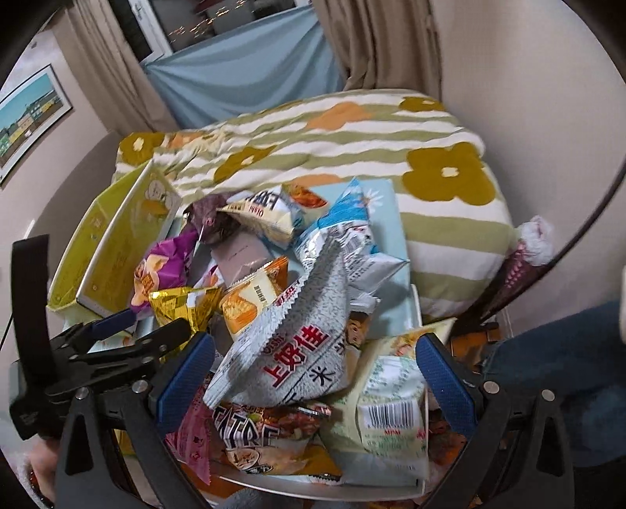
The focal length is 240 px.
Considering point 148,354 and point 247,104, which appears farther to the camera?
point 247,104

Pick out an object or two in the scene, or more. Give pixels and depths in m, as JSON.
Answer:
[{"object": "pale green packet", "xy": [391, 423], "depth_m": 0.123}, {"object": "dark printed packet", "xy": [258, 435], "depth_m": 0.132}, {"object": "striped flower-print cushion", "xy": [351, 156], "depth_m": 0.678}, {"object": "gold packet", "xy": [184, 304], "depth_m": 0.201}]

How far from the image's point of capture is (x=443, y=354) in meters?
0.086

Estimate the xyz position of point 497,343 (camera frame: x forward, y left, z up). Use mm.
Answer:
(374, -385, -160)

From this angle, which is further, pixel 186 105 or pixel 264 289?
pixel 186 105

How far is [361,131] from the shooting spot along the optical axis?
73.5cm

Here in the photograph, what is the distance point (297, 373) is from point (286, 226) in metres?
0.152

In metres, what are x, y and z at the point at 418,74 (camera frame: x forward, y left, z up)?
(0.907, -0.582, 1.053)

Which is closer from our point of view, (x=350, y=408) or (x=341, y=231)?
(x=350, y=408)

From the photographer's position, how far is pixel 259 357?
4.58 inches

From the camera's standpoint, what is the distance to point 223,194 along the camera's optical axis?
301 millimetres

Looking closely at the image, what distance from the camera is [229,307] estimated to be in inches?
8.80

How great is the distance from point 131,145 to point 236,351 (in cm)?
141.7

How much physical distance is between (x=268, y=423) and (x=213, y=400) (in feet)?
0.132

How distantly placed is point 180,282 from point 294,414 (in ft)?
0.650

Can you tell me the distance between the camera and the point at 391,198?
0.313 meters

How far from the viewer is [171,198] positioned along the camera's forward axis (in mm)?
402

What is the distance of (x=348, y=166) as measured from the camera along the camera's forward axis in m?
0.652
